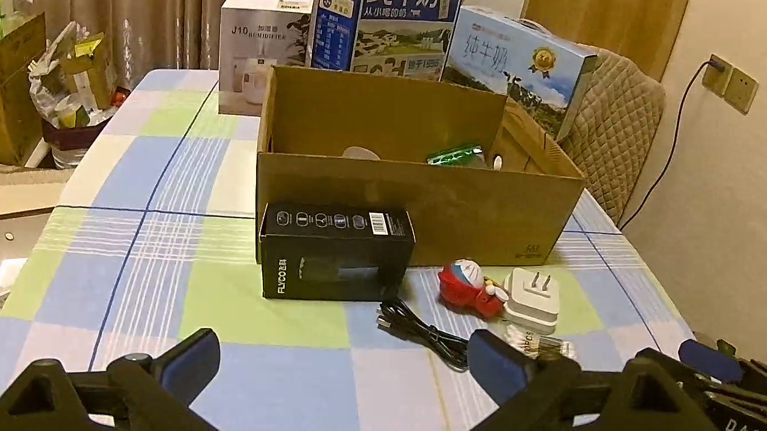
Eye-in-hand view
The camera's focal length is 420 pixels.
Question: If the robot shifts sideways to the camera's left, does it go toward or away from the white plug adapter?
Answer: away from

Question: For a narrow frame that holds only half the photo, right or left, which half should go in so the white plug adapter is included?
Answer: right

